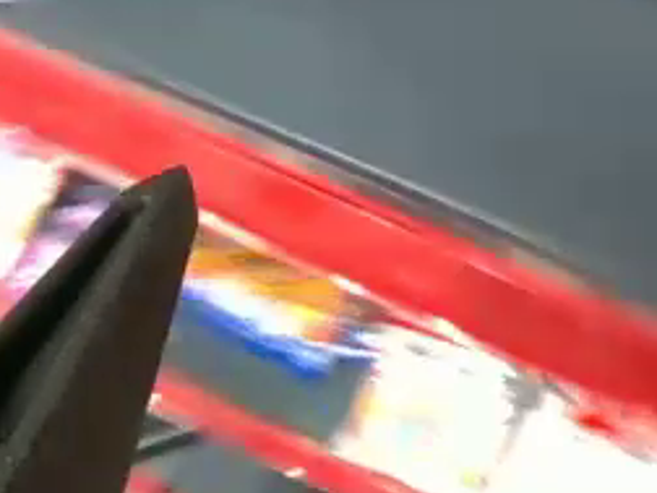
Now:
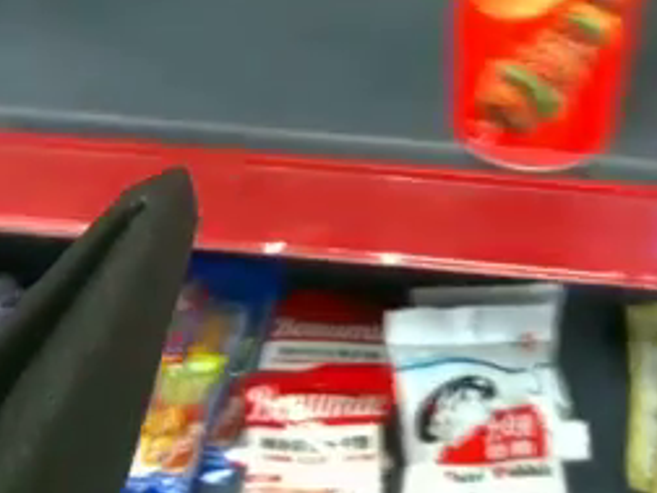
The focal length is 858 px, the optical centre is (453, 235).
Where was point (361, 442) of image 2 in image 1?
[490, 374]
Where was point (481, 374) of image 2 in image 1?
hidden
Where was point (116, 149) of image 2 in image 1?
[349, 200]
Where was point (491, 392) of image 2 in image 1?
hidden
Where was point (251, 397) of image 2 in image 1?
hidden
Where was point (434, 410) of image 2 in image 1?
hidden
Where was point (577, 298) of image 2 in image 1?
out of view
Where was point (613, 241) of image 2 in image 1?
out of view
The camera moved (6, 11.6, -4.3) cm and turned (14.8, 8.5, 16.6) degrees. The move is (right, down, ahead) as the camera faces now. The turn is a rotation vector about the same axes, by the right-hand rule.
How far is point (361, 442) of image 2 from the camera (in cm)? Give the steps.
In image 1: (490, 374)
Lens distortion: small
With the camera's turn undone = (490, 374) rotated by (-14.8, -8.5, -16.6) degrees = (437, 615)
Disparity in y = 615 - 442 = 173 px
Pixels from centre = 615 - 235 = 380 px
Depth = (focal length * move down - pixels from centre * move ahead) / disparity = (858 * 11.6 - 380 * (-4.3)) / 173 = (9952.8 - (-1634)) / 173 = 11586.8 / 173 = 67.0 cm
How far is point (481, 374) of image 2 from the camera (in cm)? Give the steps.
In image 1: hidden, so can't triangulate
Depth ≈ 70.0 cm
